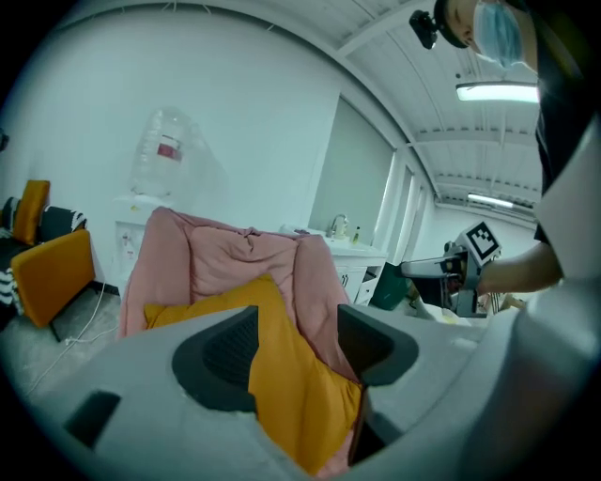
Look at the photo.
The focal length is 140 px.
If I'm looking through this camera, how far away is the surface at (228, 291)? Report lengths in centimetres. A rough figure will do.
35 centimetres.

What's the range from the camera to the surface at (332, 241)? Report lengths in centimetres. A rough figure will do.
135 centimetres.

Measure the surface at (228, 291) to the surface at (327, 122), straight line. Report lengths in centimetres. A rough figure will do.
159 centimetres.

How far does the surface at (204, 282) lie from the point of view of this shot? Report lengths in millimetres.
355 millimetres.

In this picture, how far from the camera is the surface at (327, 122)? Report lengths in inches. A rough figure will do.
46 inches.

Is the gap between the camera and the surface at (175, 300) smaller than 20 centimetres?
No.

